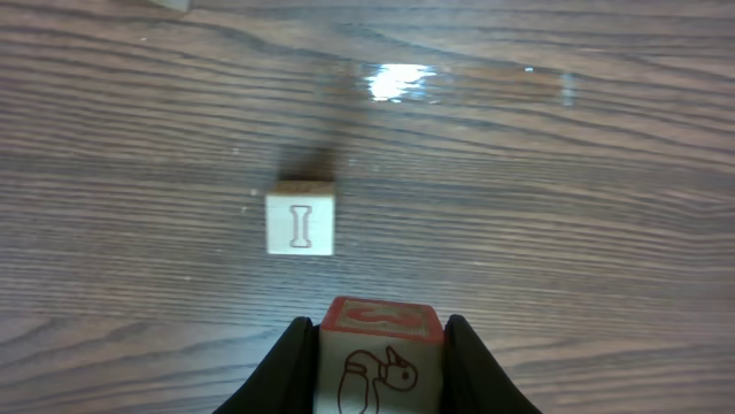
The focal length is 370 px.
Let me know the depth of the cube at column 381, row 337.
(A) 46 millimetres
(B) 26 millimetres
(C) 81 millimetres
(C) 81 millimetres

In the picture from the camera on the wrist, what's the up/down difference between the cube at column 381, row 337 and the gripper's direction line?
Up by 11 millimetres.

